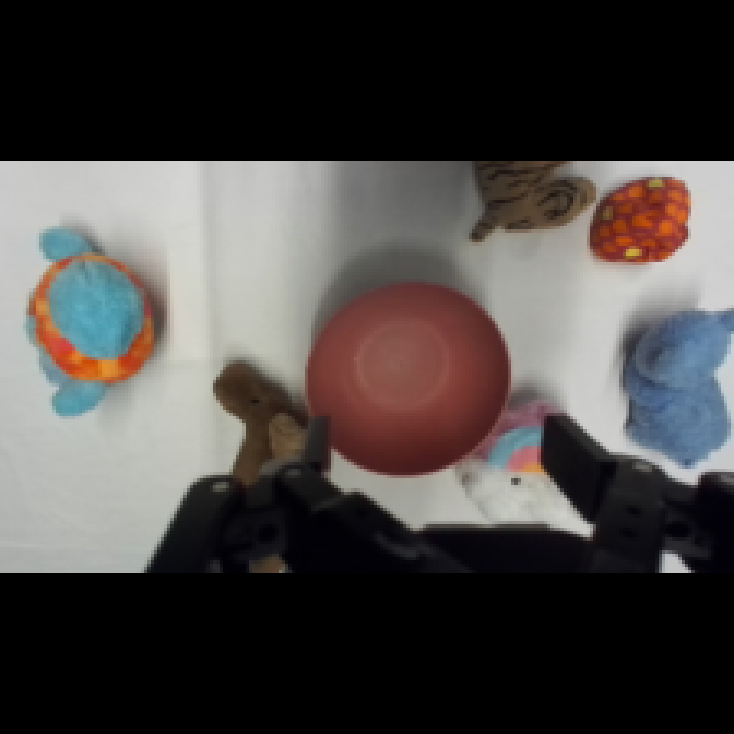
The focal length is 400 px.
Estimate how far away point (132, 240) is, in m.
0.360
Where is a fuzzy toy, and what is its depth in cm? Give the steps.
Pixel: (90, 322)
Opposite edges: (58, 231), (111, 383)
Size in pixels = √((111 − 58)² + (383 − 231)²) = 161 px
Actual size ≈ 13.5 cm
Depth = focal length × actual size / size in pixels = 400 × 13.5 / 161 = 33.5 cm
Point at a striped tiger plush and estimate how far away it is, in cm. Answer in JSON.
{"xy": [519, 194], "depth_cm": 30.2}
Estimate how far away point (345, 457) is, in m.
0.356
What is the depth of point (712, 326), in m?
0.315
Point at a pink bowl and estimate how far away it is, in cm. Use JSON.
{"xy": [407, 381], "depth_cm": 39.3}
